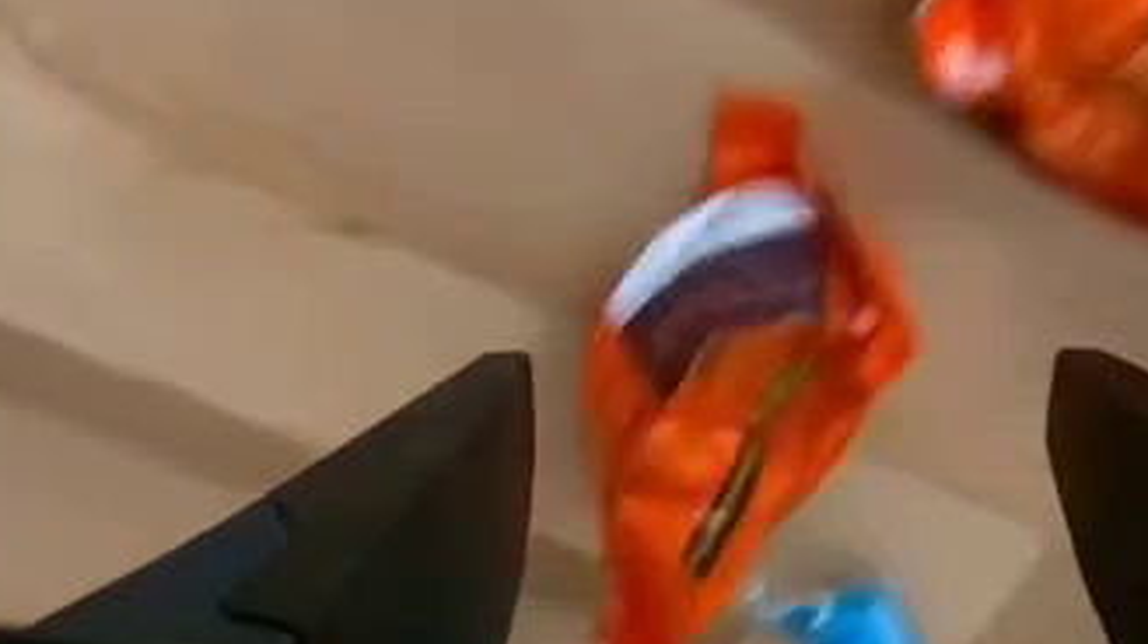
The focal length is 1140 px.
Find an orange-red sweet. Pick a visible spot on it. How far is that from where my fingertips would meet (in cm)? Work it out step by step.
Where the fingertips would meet: pixel (811, 393), depth ≈ 10.9 cm
Orange-red sweet: pixel (733, 411), depth ≈ 14.4 cm
Ahead = object depth − fingertip depth = 14.4 − 10.9 = 3.5 cm
Right of the fingertips ≈ -0.7 cm
Down from the fingertips ≈ 0.8 cm
Distance = √(ahead² + right² + down²) = √(3.5² + (-0.7)² + 0.8²) = 3.7 cm
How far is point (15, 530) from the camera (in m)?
0.172
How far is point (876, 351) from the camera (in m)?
0.149
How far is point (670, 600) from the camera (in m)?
0.147
